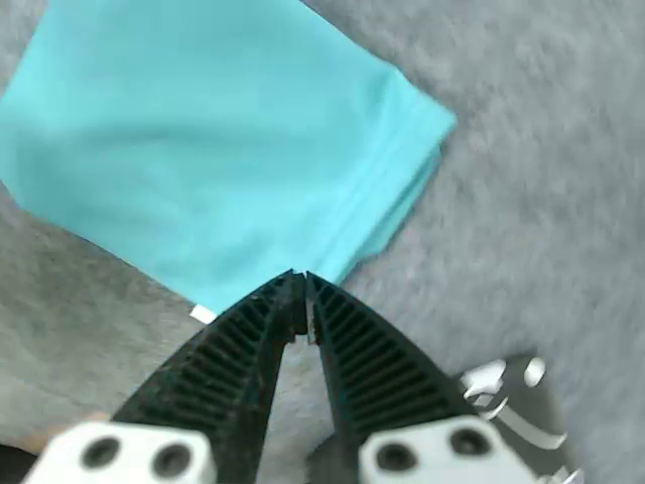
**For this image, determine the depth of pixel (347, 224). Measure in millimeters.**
230 mm

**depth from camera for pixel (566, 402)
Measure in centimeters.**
27.2 cm

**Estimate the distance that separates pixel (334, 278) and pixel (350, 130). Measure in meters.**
0.076 m

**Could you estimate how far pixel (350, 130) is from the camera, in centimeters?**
21.4 cm

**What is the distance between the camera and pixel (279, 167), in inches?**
8.7 in

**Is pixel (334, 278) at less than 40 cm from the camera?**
yes

